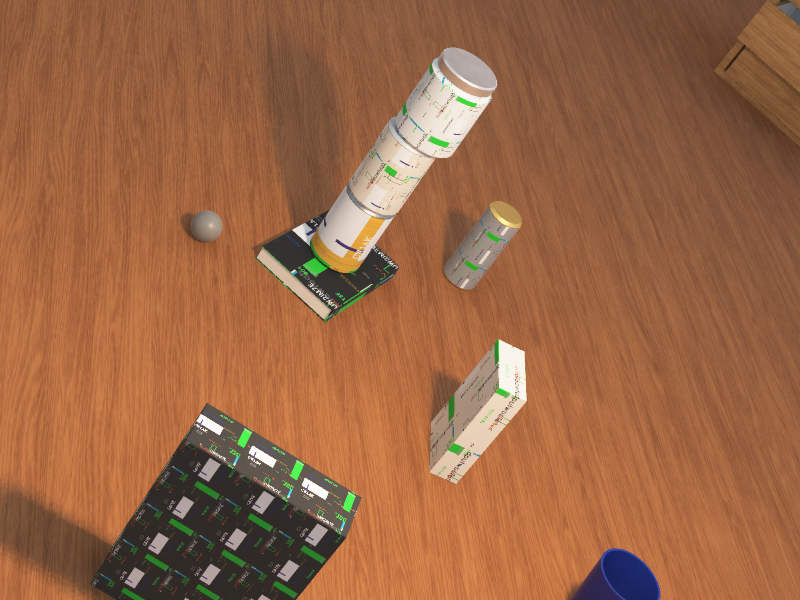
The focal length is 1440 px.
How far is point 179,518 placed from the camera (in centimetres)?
129.5

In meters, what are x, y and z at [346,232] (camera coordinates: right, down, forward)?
(-0.069, -0.087, 1.850)

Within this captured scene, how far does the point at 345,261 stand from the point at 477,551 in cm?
42.6

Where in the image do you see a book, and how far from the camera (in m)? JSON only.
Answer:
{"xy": [319, 279], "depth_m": 1.862}

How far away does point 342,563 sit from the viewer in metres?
1.557

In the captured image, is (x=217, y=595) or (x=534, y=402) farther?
(x=534, y=402)

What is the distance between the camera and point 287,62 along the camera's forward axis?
226.3cm

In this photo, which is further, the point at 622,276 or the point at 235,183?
the point at 622,276

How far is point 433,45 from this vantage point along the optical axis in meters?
2.577

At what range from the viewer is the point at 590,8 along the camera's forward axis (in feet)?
10.191

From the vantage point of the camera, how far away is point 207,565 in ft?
4.324

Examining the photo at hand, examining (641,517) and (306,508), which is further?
(641,517)

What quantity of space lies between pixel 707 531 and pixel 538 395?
292mm

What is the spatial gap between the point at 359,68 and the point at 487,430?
88.1cm

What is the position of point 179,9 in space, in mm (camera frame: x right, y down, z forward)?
(-337, -444, 2206)

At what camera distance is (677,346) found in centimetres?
226.6

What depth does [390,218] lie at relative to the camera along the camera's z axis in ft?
6.064

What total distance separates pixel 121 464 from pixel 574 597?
543mm

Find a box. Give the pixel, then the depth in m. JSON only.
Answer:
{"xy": [478, 411], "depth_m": 1.678}
